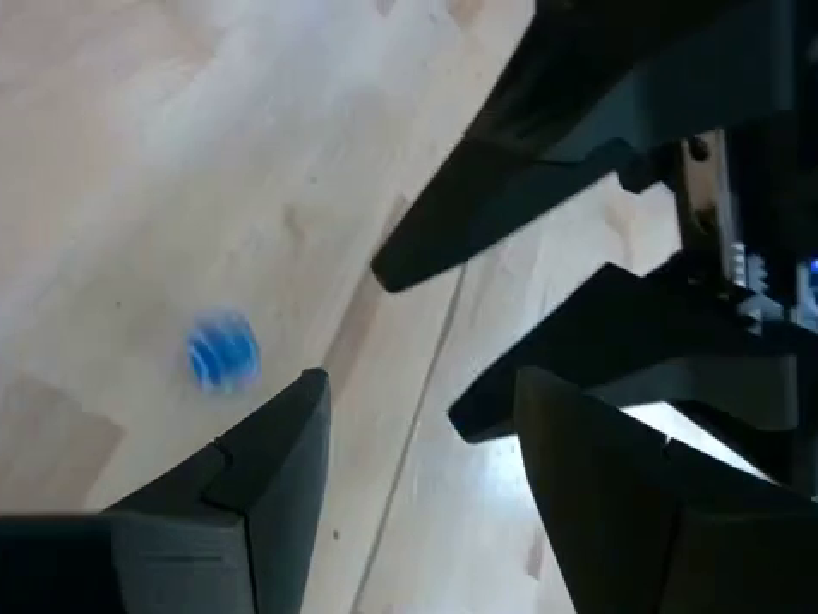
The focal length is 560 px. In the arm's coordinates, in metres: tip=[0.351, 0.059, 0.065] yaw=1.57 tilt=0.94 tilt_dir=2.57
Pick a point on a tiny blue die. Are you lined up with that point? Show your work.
Tiny blue die: pixel (223, 352)
Where the gripper would land if lowered vertically: (260, 447)
Error right in the picture ≈ -0.015 m
Error up in the picture ≈ 0.026 m
Picture right, in the arm's axes = (cos(yaw), sin(yaw)) = (cos(1.57), sin(1.57)) = (0.001, 1.000)
Picture up, in the arm's axes = (-sin(yaw), cos(yaw)) = (-1.000, 0.001)
Move = error right × picture right + error up × picture up = -0.015 × (0.001, 1.000) + 0.026 × (-1.000, 0.001) = (-0.026, -0.015) m
New position = tip + move = (0.351, 0.059) + (-0.026, -0.015) = (0.325, 0.044) m
Length of the move = √((-0.026)² + (-0.015)²) = 0.030 m
Lined up (within 0.02 m)? 0.030 ≥ 0.02, so no
